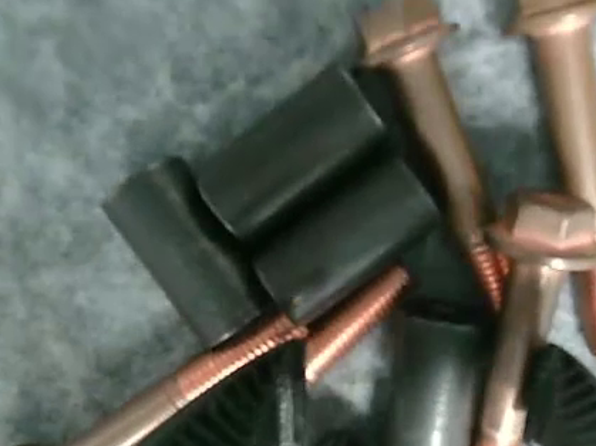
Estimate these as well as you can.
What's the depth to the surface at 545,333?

Somewhere near 11.8 cm.

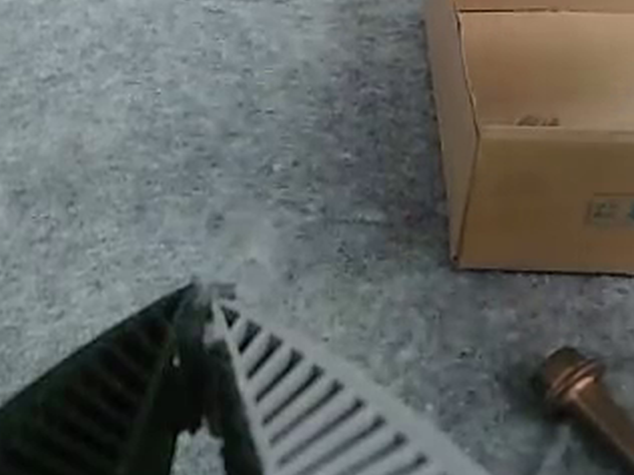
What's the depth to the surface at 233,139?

Somewhere near 31.7 cm.

